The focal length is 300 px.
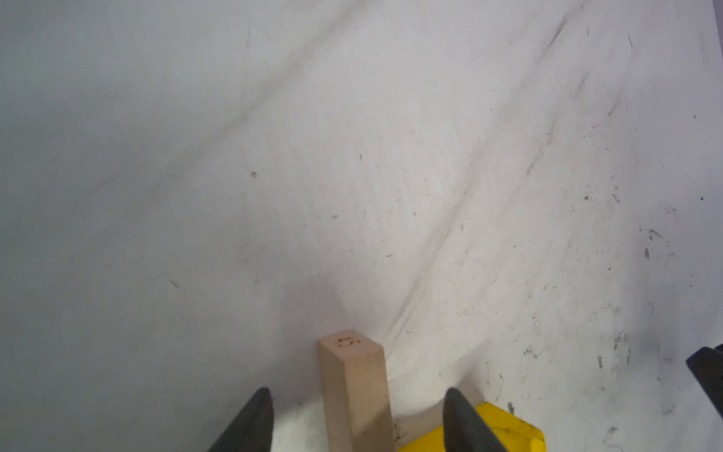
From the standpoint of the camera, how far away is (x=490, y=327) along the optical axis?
14.7 centimetres

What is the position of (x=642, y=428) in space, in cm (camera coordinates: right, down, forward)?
(19.4, 13.1, 20.3)

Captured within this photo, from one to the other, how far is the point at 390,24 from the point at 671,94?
0.292 m

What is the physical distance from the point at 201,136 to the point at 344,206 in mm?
53

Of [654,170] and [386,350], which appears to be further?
[654,170]

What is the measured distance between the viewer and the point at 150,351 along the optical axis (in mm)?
86

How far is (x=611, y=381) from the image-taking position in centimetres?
19.2

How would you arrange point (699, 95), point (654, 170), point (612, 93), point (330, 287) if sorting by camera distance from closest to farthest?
point (330, 287) → point (612, 93) → point (654, 170) → point (699, 95)

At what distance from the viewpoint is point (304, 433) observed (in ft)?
0.341

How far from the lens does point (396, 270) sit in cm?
12.5

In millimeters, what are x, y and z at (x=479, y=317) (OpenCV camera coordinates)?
(57, 42, 144)

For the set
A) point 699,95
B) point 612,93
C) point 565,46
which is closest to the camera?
point 565,46

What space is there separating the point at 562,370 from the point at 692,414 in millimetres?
182

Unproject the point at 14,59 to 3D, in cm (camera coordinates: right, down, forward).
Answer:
(-9.1, -4.1, 7.9)

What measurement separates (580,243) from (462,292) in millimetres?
103

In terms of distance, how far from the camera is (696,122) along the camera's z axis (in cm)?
28.8

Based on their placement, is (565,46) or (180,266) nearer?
(180,266)

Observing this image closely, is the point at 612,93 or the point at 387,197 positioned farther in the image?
the point at 612,93

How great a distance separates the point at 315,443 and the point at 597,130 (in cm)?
24.3

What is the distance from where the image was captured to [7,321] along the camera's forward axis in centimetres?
7.4

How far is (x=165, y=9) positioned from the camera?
0.096m

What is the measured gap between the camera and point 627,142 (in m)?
0.224

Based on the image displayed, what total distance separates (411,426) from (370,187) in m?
0.094
